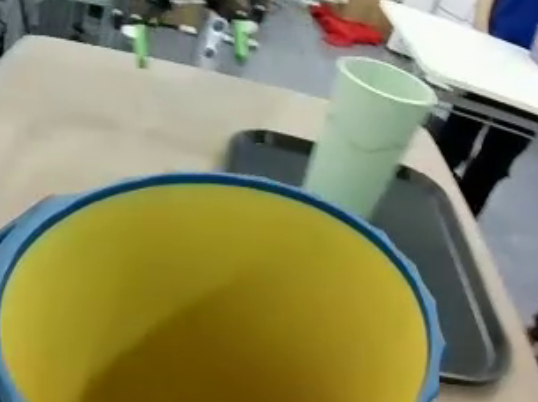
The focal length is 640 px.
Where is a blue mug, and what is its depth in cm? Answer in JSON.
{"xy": [209, 372], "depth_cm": 15.0}
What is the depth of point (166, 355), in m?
0.147
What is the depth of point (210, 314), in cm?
14.2
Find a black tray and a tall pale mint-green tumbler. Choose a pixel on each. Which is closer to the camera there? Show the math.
Black tray: pixel (413, 214), depth: about 67.3 cm
Tall pale mint-green tumbler: pixel (378, 108), depth: about 49.8 cm
Depths: 49.8 < 67.3
Closer: tall pale mint-green tumbler
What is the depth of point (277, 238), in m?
0.129
